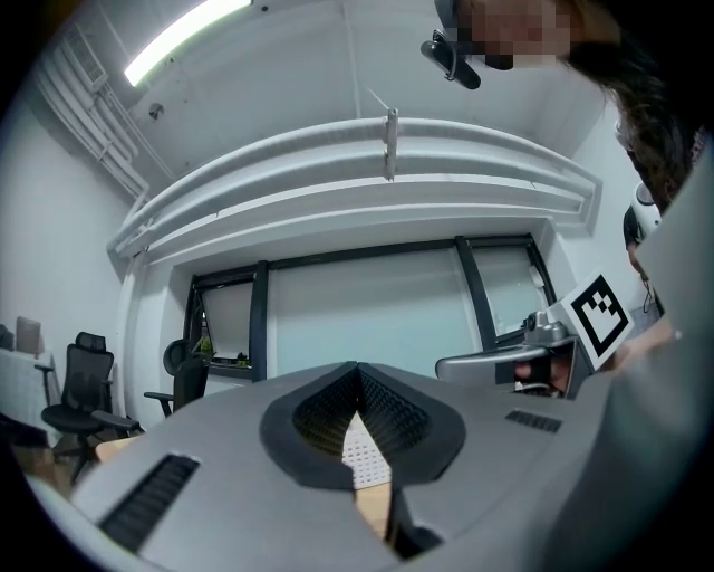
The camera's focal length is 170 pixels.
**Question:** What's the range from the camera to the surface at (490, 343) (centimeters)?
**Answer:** Around 98.8 centimetres

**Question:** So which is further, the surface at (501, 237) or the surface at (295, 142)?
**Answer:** The surface at (501, 237)

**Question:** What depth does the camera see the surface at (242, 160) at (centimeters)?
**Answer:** Around 67.1 centimetres

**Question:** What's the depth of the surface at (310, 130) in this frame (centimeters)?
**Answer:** Around 63.4 centimetres

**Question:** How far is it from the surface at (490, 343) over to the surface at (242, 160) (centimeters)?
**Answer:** Around 192.3 centimetres

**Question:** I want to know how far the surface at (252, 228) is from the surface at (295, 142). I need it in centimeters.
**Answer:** Around 76.2 centimetres

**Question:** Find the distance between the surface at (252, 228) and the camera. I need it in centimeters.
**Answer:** Around 116.0 centimetres

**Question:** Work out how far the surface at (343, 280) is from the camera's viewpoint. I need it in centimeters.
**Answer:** Around 132.6 centimetres

